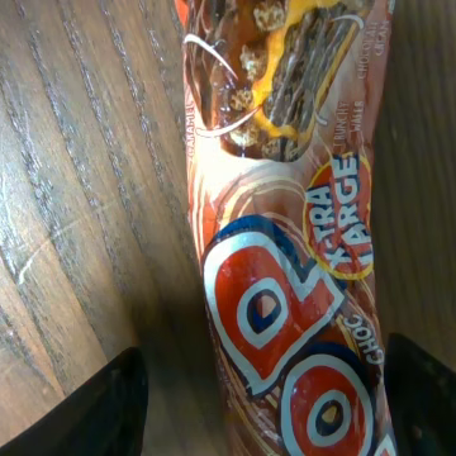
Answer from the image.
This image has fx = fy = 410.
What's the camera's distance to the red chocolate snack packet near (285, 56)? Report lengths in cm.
Somewhere near 7 cm.
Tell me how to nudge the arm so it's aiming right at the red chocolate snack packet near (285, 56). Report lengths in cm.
Needs 1 cm to the right and 7 cm up to point at the red chocolate snack packet near (285, 56).
